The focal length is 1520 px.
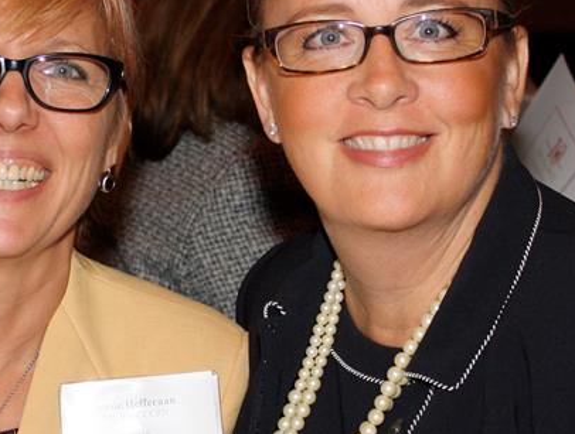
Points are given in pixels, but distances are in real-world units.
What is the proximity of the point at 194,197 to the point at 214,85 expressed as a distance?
0.78 ft

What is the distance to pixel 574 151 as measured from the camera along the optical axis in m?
3.19

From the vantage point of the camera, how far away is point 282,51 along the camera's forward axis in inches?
72.5

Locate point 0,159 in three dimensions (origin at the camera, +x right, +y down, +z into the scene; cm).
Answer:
(-37, -7, 192)

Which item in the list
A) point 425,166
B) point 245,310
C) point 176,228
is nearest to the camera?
point 425,166

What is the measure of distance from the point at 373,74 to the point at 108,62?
391 millimetres

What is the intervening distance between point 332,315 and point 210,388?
0.75 feet

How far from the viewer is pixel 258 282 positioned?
2.23 m

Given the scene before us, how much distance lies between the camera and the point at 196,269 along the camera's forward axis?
10.3 feet

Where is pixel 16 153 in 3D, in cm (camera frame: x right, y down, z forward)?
(-35, -8, 192)

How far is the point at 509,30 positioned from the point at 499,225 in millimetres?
243

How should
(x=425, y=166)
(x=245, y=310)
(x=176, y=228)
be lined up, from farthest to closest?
(x=176, y=228), (x=245, y=310), (x=425, y=166)

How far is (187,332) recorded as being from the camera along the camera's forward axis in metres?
2.00

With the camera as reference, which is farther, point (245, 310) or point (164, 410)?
point (245, 310)

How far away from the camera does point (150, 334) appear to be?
1998 millimetres

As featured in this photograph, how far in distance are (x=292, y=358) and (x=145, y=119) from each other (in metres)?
1.32

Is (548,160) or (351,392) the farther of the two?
(548,160)

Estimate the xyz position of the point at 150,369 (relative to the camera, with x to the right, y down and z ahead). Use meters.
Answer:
(-0.18, 0.20, 1.97)

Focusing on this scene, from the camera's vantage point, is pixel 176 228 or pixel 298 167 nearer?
pixel 298 167

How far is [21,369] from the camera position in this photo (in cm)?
201

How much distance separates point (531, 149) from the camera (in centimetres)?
341

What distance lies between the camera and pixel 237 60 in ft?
10.4

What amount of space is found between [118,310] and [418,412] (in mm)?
453
